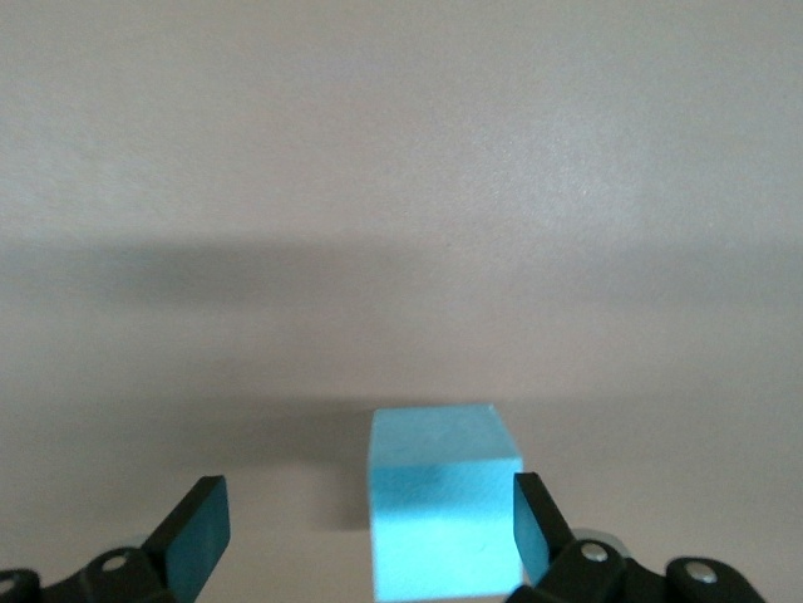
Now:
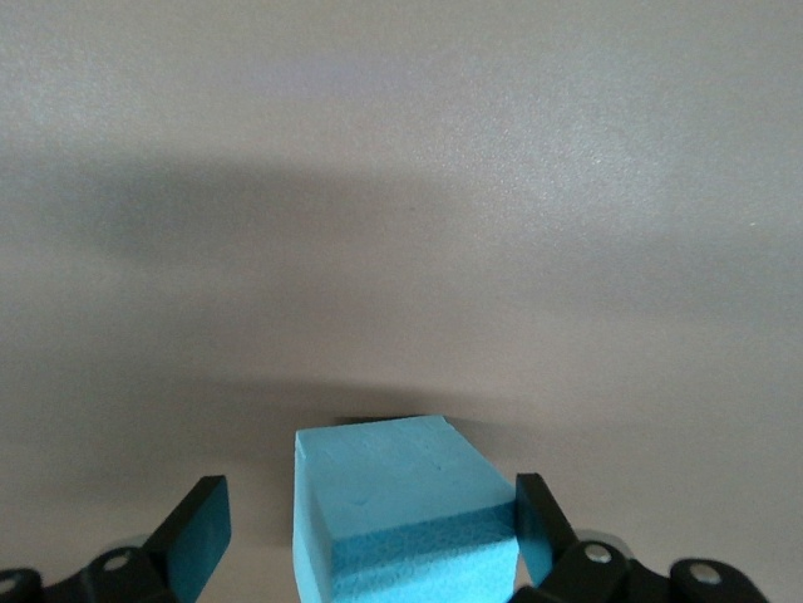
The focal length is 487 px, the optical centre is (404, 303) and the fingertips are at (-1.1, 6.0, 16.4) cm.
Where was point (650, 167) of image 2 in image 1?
[624, 192]
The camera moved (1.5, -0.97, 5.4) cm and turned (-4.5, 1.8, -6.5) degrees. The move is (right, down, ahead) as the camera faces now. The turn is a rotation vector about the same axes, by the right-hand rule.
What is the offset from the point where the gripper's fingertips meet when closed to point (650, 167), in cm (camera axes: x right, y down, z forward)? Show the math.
Same point in image 1: (624, 192)
Lens distortion: small
With the camera's turn undone = (624, 192) rotated by (4.5, -1.8, 6.5) degrees = (623, 178)
Shift in x = 623 - 650 = -27 px
Pixels from centre = 623 - 404 = 219 px
Depth = (focal length * move right - pixels from centre * move ahead) / shift = (487 * 1.5 - 219 * 5.4) / (-27) = (730.5 - 1182.6) / (-27) = -452.1 / (-27) = 16.7 cm
Right of the camera = (x - centre x) * depth / focal length = (650 - 404) * 16.7 / 487 = 8.4 cm
Down from the camera = (y - centre y) * depth / focal length = (167 - 303) * 16.7 / 487 = -4.7 cm
From the fingertips = (right, down, depth) - fingertips = (8.4, -4.7, 16.7) - (-1.1, 6.0, 16.4) = (9.5, -10.7, 0.3) cm
Between the fingers? no
